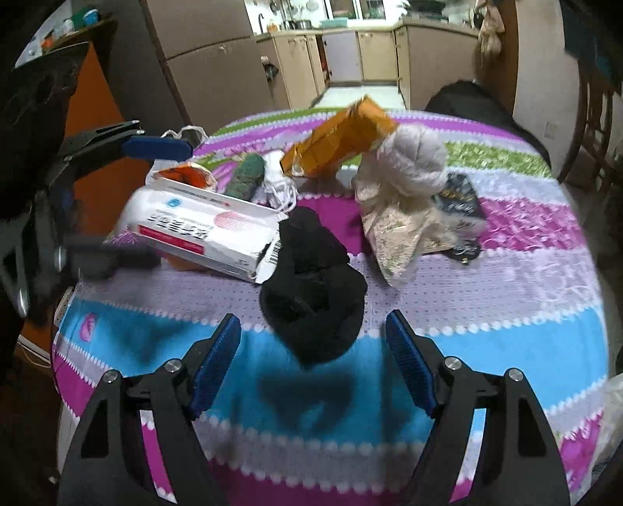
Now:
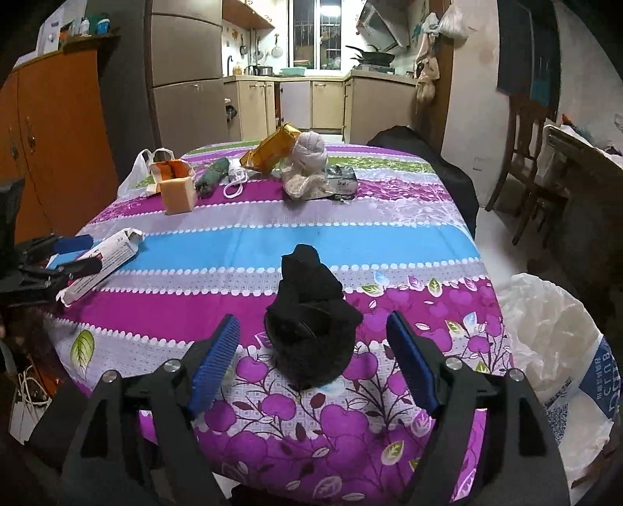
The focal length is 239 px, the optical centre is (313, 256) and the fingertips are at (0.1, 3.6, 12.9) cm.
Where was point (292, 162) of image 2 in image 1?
[379, 178]
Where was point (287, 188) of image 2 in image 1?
[375, 245]
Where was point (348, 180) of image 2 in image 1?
[474, 218]
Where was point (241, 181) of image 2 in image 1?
[286, 206]
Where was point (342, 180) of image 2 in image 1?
[465, 218]
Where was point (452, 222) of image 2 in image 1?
[592, 300]
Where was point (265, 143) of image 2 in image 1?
[323, 134]
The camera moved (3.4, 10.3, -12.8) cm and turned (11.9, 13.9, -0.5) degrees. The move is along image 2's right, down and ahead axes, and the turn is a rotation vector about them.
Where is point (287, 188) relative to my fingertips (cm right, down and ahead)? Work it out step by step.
Match in image 1: (375, 245)
Lens distortion: small
With the camera's turn undone = (375, 245) rotated by (-11.9, -13.9, 0.5) degrees = (316, 295)
Shift in y = 295 - 188 = 107 px
Pixels from centre = 295 - 256 = 39 px
Depth = (focal length * move down - pixels from centre * move ahead) / shift = (239 * 10.3 - 39 * (-12.8)) / 107 = (2461.7 - (-499.2)) / 107 = 2960.9 / 107 = 27.7 cm
Right of the camera ~ -3.2 cm
Down from the camera ~ -8.2 cm
From the fingertips = (right, down, depth) - fingertips = (-3.2, -8.2, 27.7) - (0.1, 3.6, 12.9) = (-3.3, -11.8, 14.8) cm
Would closing now pinch that exact spot? no
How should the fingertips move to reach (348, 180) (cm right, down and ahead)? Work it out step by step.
Match in image 1: (474, 218)
Lens distortion: significant, but it mostly cancels in the depth
With the camera's turn undone = (474, 218) rotated by (-11.9, -13.9, 0.5) degrees = (399, 271)
Shift in y = 271 - 180 = 91 px
Pixels from centre = 271 - 256 = 15 px
Depth = (focal length * move down - pixels from centre * move ahead) / shift = (239 * 10.3 - 15 * (-12.8)) / 91 = (2461.7 - (-192)) / 91 = 2653.7 / 91 = 29.2 cm
Right of the camera ~ 4.4 cm
Down from the camera ~ -9.7 cm
From the fingertips = (right, down, depth) - fingertips = (4.4, -9.7, 29.2) - (0.1, 3.6, 12.9) = (4.3, -13.3, 16.3) cm
Would closing now pinch that exact spot? no
